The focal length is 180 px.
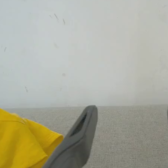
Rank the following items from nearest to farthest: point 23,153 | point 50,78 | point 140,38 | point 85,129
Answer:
point 85,129, point 23,153, point 140,38, point 50,78

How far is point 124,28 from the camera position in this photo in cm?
50.3

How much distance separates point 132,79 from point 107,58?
10.2cm

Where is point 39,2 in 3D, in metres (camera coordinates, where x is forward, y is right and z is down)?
(0.525, -0.111, -0.212)

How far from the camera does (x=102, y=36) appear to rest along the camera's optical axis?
526 mm

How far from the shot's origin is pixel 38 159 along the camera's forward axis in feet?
0.810

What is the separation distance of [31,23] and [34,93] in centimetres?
21.5

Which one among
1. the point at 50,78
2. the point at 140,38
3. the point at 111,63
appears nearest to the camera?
the point at 140,38

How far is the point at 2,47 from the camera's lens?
1.971ft

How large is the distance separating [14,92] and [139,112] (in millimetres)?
419

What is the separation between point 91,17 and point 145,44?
16.6cm

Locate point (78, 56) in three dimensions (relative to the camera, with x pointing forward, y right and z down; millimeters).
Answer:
(564, -15, -80)

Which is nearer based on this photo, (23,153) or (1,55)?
(23,153)

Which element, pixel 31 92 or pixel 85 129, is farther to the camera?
pixel 31 92

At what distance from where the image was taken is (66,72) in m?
0.593

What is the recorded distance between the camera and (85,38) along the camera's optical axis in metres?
0.538

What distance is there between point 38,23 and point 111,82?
0.260 m

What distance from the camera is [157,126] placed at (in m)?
0.352

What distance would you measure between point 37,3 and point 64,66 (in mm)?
179

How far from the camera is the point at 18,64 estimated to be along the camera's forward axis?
2.012 ft

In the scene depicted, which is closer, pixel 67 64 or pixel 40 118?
pixel 40 118

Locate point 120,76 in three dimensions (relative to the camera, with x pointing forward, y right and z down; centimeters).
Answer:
(56.4, 11.0, -2.2)

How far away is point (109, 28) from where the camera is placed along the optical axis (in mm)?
512
